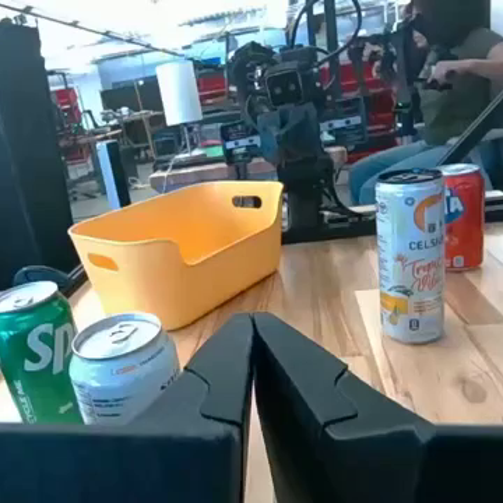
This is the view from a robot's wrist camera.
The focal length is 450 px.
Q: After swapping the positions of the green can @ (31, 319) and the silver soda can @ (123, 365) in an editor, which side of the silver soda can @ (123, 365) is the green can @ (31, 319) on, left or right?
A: Right
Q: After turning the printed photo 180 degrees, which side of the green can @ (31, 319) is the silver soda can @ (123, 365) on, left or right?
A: Left
